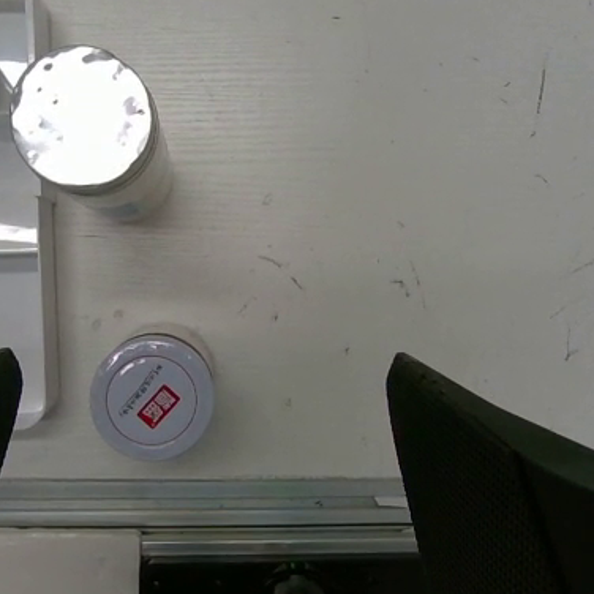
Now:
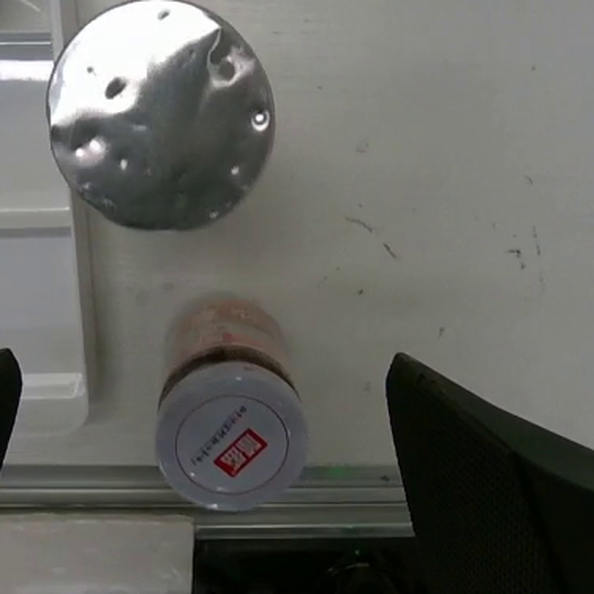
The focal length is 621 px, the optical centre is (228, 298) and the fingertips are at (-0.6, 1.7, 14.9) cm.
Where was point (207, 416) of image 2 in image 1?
[130, 374]
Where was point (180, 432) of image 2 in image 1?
[109, 389]
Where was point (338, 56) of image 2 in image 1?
[243, 135]
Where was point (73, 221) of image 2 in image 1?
[40, 256]
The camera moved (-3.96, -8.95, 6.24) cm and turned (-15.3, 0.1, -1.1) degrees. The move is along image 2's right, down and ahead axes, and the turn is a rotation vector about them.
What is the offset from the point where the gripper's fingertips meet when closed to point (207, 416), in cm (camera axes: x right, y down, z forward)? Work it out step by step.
In image 1: (130, 374)
Lens distortion: small
Without the rotation = (130, 374) rotated by (15.3, -0.1, 1.1) degrees = (129, 205)
Parallax in y = 205 - 416 = -211 px
Pixels from centre = 205 - 298 = -93 px
Depth = (focal length * move down - pixels from centre * move ahead) / parallax = (621 * (-8.95) - (-93) * 6.24) / (-211) = (-5557.95 - (-580.32)) / (-211) = -4977.63 / (-211) = 23.6 cm
Right of the camera = (x - centre x) * depth / focal length = (207 - 228) * 23.6 / 621 = -0.8 cm
Down from the camera = (y - centre y) * depth / focal length = (416 - 298) * 23.6 / 621 = 4.5 cm
Offset = (right, down, depth) - fingertips = (-0.8, 4.5, 23.6) - (-0.6, 1.7, 14.9) = (-0.2, 2.8, 8.7) cm
If I closed now, would that point be between the fingertips? no
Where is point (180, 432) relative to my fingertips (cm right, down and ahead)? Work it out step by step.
In image 1: (109, 389)
Lens distortion: small
Without the rotation = (109, 389) rotated by (15.3, -0.1, 1.1) degrees = (108, 220)
Parallax in y = 220 - 432 = -212 px
Pixels from centre = 220 - 298 = -78 px
Depth = (focal length * move down - pixels from centre * move ahead) / parallax = (621 * (-8.95) - (-78) * 6.24) / (-212) = (-5557.95 - (-486.72)) / (-212) = -5071.23 / (-212) = 23.9 cm
Right of the camera = (x - centre x) * depth / focal length = (180 - 228) * 23.9 / 621 = -1.8 cm
Down from the camera = (y - centre y) * depth / focal length = (432 - 298) * 23.9 / 621 = 5.2 cm
Offset = (right, down, depth) - fingertips = (-1.8, 5.2, 23.9) - (-0.6, 1.7, 14.9) = (-1.2, 3.5, 9.0) cm
If I closed now, would that point be between the fingertips? no
